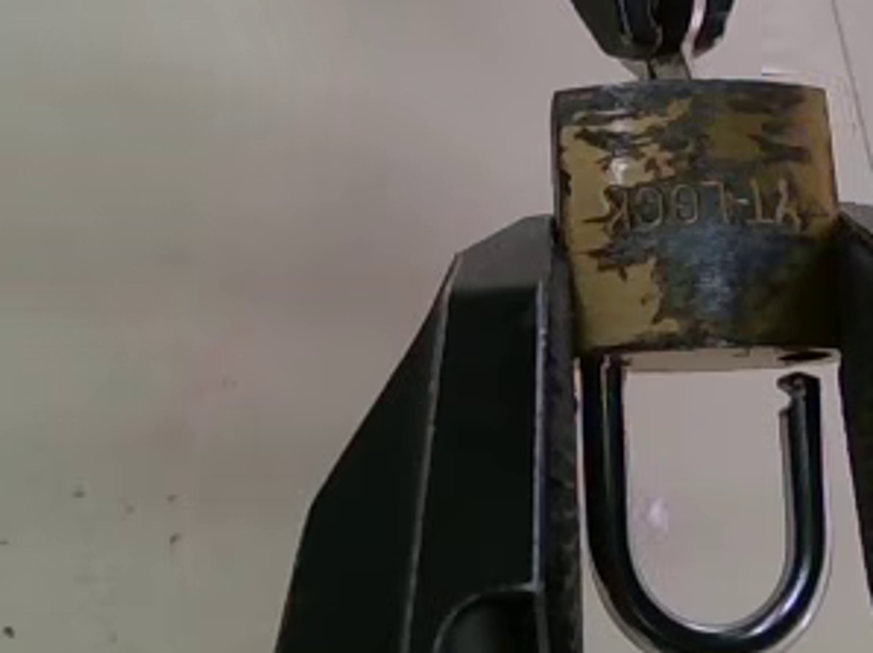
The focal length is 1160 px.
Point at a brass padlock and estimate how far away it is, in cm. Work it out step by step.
Pixel: (695, 185)
Edges: (693, 80), (701, 364)
Span in the image = √((701 − 693)² + (364 − 80)²) = 284 px
True span ≈ 2.4 cm
Depth = focal length × true span / span in the image = 1160 × 2.4 / 284 = 9.8 cm
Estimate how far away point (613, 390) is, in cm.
9.5
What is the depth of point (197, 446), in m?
0.175
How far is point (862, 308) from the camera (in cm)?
8.9
